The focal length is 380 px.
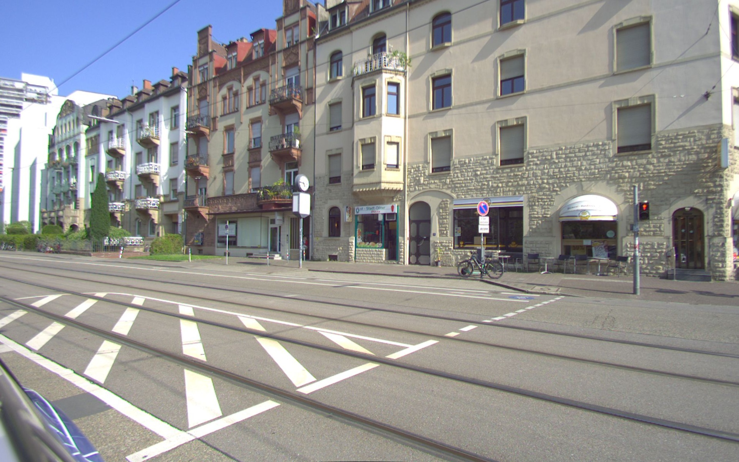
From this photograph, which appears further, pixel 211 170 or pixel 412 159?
pixel 211 170

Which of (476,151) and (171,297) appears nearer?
(171,297)

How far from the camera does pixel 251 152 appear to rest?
30807 millimetres

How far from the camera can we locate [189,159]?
3401 cm

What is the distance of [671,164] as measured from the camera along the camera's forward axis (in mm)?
15437

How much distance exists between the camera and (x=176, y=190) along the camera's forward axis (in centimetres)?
3735

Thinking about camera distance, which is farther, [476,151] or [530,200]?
[476,151]

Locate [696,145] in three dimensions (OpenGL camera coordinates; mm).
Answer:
(12957, 3175, -14961)

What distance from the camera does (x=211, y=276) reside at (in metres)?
18.1

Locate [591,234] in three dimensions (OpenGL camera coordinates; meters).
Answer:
(10.15, -0.19, -17.14)

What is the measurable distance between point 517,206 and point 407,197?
6.14 meters

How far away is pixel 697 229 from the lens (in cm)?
1515

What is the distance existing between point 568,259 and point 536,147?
536 cm

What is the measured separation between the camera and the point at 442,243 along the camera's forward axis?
20.9 metres

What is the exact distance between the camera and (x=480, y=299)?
430 inches

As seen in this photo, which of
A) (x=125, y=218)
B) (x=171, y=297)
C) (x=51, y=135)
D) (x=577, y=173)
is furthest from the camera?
(x=51, y=135)

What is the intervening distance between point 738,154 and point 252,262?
84.6ft

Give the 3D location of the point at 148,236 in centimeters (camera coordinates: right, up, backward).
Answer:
(-2244, -71, -4004)

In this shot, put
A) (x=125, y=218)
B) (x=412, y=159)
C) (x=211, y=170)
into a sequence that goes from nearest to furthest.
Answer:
1. (x=412, y=159)
2. (x=211, y=170)
3. (x=125, y=218)

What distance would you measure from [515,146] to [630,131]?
473 cm

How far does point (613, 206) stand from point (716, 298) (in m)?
5.85

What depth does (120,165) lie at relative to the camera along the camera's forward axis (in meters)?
44.3

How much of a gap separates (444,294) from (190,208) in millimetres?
30399
